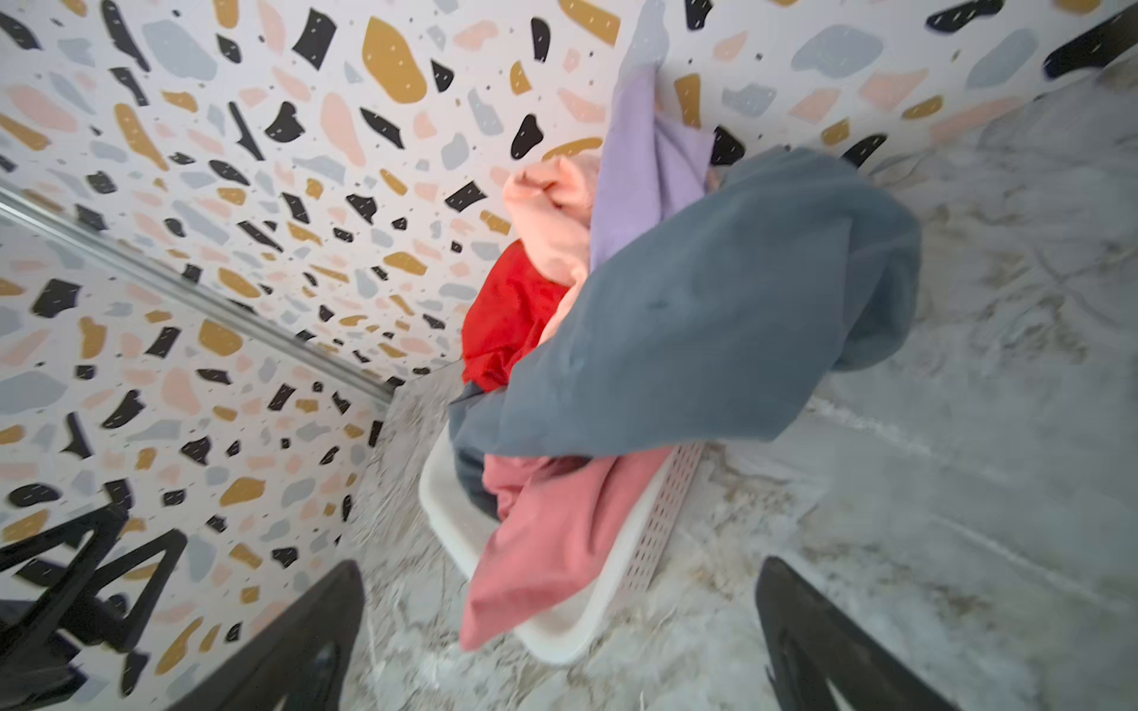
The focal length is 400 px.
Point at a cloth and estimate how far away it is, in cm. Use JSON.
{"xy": [764, 290], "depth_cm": 20.0}
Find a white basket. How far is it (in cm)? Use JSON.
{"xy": [559, 633], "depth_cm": 23.8}
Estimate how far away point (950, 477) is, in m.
0.23
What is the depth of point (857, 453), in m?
0.27
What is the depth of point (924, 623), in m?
0.21
